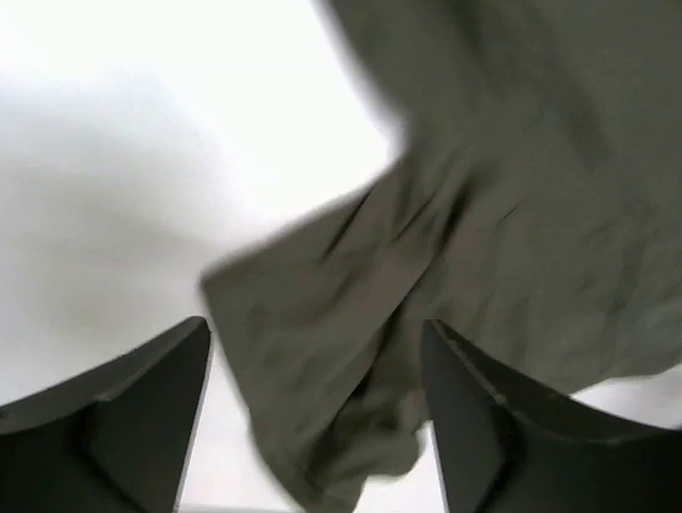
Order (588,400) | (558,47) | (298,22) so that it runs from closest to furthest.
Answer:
(298,22) < (558,47) < (588,400)

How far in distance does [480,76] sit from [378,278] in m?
0.133

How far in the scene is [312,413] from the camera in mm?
349

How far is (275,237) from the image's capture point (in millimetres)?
292

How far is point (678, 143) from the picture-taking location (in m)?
0.364

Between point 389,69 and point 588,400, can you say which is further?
point 588,400

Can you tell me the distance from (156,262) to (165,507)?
183 mm

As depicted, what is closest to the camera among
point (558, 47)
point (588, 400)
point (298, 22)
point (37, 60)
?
point (37, 60)

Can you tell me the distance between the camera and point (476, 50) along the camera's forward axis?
28.3 centimetres

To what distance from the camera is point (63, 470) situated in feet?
0.228

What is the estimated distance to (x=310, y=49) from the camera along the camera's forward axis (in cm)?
25.7

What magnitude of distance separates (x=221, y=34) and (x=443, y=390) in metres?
0.203

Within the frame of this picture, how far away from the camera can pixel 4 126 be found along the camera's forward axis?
224 mm

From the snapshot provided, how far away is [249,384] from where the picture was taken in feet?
1.080

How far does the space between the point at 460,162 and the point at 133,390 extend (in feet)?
0.845

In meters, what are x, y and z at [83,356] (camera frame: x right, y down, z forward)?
(-0.150, 0.058, 0.281)

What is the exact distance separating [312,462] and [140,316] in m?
0.164

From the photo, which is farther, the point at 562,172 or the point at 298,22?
the point at 562,172

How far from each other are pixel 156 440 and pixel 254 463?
280 mm

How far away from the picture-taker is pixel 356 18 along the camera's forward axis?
257 mm

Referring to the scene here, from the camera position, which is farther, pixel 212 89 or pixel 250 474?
pixel 250 474

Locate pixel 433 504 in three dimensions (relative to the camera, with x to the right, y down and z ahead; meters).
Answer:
(0.088, 0.234, 0.456)

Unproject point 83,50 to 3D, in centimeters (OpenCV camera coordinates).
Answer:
(-11.7, -9.4, 22.4)
